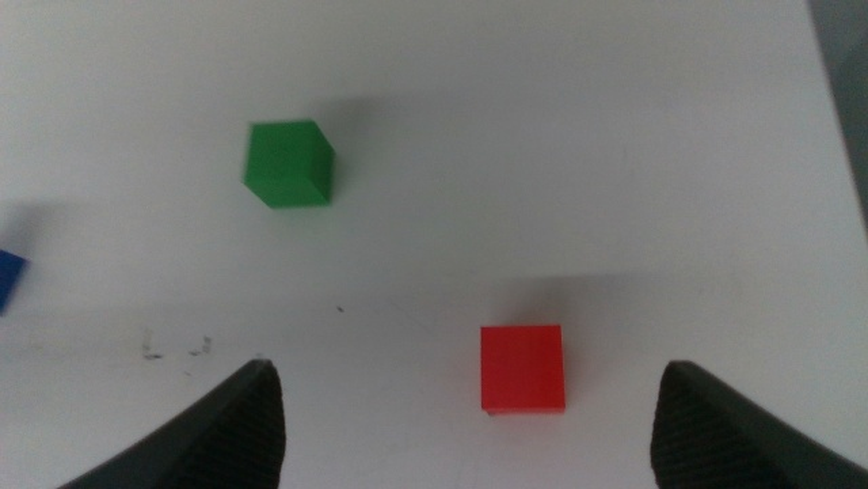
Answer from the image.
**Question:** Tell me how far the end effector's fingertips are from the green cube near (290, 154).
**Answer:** Approximately 14.3 in.

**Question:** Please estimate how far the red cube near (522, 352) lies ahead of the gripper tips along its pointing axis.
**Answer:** Approximately 8.9 in.

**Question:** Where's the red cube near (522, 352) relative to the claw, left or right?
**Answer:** Right.

